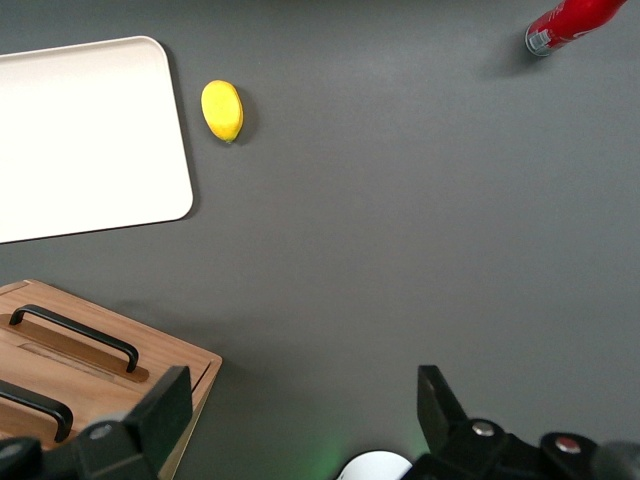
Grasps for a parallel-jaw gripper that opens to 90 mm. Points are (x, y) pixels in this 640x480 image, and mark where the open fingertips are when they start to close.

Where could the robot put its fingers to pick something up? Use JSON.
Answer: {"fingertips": [[203, 120], [249, 104]]}

